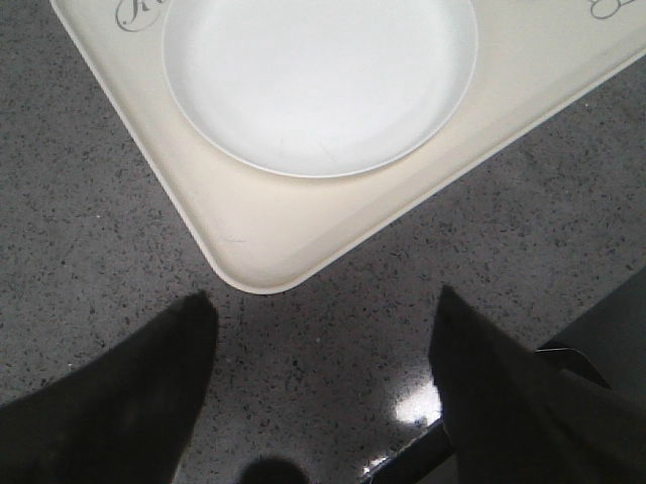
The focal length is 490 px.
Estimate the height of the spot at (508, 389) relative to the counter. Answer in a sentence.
It's 0.176 metres up.

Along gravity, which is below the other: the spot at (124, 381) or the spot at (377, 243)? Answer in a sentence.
It's the spot at (377, 243).

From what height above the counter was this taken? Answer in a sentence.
The camera is at 0.264 metres.

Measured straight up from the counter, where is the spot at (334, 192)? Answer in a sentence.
Its height is 0.000 metres.

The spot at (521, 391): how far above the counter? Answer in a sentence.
It's 0.180 metres up.

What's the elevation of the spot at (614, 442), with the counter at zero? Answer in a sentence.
It's 0.192 metres up.

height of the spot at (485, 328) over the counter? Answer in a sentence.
Its height is 0.165 metres.

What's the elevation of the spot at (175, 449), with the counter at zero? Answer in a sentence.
Its height is 0.159 metres.

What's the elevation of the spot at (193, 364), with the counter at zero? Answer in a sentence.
Its height is 0.157 metres.

